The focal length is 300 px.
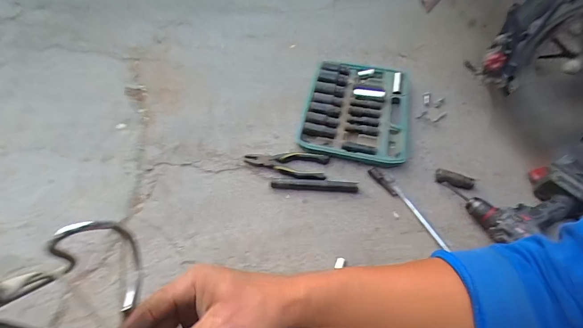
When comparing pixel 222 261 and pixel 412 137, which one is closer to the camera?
pixel 222 261

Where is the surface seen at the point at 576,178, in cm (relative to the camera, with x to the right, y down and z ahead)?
(54.0, 2.7, 55.8)

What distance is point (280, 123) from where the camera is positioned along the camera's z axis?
764 millimetres

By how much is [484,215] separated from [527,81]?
1.065 ft

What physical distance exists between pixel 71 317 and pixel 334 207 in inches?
20.19

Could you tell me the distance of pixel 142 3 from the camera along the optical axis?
1142 millimetres

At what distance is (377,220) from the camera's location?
0.60 meters

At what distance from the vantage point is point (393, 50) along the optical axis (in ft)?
3.09

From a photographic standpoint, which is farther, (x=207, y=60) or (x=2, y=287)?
(x=207, y=60)

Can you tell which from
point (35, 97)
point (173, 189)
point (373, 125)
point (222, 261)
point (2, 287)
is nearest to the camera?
point (2, 287)

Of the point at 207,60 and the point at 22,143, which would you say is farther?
the point at 207,60

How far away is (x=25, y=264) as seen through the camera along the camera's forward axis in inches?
22.36

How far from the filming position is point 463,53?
103.0 centimetres

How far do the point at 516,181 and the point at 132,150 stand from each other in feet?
2.89

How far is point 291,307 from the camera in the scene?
0.23m

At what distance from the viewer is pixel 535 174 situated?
624 millimetres

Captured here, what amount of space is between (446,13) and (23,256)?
120.1 cm

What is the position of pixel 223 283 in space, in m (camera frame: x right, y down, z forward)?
(-0.054, 0.095, 0.234)

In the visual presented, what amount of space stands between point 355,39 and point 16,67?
42.88 inches

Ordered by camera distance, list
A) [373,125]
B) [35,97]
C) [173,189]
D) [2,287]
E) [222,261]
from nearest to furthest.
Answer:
1. [2,287]
2. [222,261]
3. [173,189]
4. [373,125]
5. [35,97]

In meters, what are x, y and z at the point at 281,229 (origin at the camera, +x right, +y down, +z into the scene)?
(-0.021, 0.134, 0.600)

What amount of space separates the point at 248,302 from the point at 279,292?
26 millimetres

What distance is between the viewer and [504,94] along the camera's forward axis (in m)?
0.65
